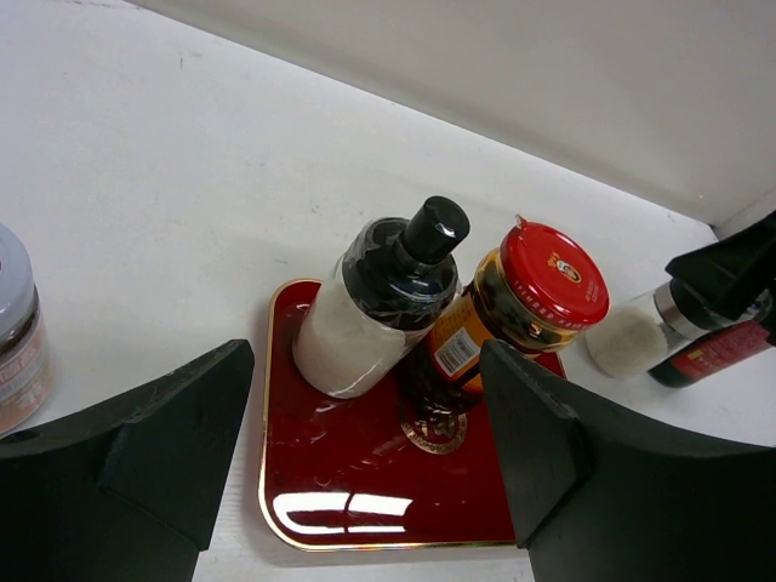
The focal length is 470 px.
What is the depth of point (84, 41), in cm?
38.7
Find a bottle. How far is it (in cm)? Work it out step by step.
Position in the image: (376, 309)
Edges: (339, 259), (428, 329)
Size in the image = sqrt((428 - 339)**2 + (329 - 259)**2) = 113 px
Real size ~ 5.9 cm
Depth = focal length * real size / size in the image = 470 * 5.9 / 113 = 24.5 cm
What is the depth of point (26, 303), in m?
0.176
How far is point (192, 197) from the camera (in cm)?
34.6
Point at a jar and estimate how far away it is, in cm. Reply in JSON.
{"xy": [534, 291], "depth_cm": 22.7}
